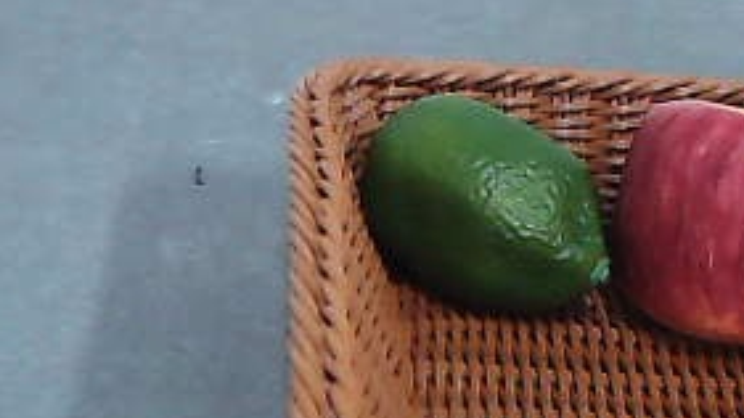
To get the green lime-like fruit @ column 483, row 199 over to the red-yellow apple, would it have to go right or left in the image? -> right
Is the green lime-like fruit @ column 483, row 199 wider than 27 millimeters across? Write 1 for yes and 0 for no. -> 1
